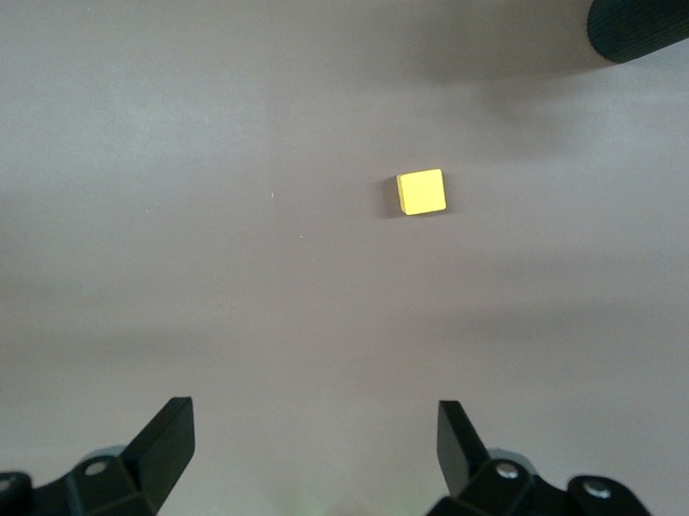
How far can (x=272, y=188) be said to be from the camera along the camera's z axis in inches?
21.89

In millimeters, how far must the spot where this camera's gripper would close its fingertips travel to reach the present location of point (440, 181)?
393

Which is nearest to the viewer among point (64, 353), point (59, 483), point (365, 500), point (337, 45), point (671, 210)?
point (59, 483)

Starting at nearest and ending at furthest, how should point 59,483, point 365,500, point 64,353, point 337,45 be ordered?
point 59,483 → point 337,45 → point 64,353 → point 365,500

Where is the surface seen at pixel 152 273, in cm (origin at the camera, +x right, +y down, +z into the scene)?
(-27.3, 2.0, 58.1)

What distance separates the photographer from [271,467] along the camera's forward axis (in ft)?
2.104

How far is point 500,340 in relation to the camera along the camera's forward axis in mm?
595

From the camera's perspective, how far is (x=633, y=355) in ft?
1.958

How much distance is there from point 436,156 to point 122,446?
2.083 ft

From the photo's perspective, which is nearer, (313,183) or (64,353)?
(313,183)

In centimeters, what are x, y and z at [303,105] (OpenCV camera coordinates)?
(-5.7, -19.8, 53.5)

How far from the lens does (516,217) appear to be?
0.560m

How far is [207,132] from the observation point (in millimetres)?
542

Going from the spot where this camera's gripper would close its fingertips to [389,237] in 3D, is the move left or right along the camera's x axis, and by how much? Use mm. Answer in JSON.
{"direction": "right", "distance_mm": 68}

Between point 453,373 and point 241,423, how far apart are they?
1.067 feet

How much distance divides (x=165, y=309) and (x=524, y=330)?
51.3 centimetres

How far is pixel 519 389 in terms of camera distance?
609 mm

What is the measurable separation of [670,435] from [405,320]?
442 millimetres

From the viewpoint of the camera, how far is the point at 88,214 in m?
0.565

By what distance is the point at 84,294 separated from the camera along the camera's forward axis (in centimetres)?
58.8

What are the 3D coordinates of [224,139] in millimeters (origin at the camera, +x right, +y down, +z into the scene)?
(-161, -158, 544)

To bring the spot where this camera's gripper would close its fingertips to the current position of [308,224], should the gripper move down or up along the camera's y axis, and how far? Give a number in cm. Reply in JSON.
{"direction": "up", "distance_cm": 10.8}

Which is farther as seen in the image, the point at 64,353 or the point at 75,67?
the point at 64,353

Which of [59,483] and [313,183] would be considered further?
[313,183]

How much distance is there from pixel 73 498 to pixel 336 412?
0.553 metres

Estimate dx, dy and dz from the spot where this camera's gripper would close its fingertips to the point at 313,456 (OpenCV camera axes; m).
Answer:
(-0.040, 0.243, 0.473)

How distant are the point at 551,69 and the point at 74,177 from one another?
0.640 m
